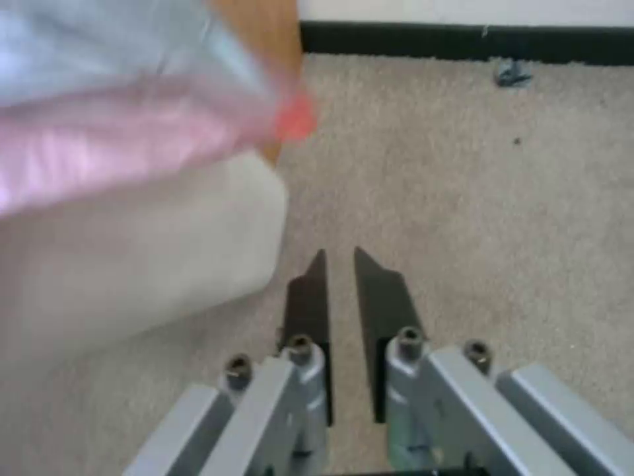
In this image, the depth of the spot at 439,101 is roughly 24.0 in.
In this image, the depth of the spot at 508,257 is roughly 18.7 in.
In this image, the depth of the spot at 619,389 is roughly 15.5 in.
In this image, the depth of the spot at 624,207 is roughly 19.2 in.
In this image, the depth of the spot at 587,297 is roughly 17.3 in.
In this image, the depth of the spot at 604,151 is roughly 21.0 in.
